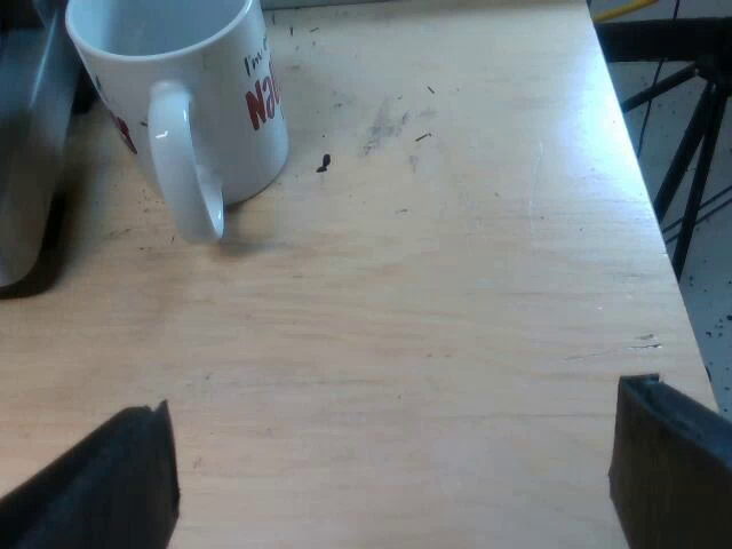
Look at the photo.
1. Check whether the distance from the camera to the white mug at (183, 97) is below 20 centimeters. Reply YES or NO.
NO
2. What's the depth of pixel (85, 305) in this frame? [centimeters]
Looks like 33.2 centimeters.
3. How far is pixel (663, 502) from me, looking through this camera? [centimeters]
Close to 9.0 centimeters.
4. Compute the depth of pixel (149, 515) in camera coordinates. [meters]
Approximately 0.093 meters.
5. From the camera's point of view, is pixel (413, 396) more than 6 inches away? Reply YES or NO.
YES
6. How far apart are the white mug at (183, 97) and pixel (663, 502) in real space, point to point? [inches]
Looks like 10.0 inches.
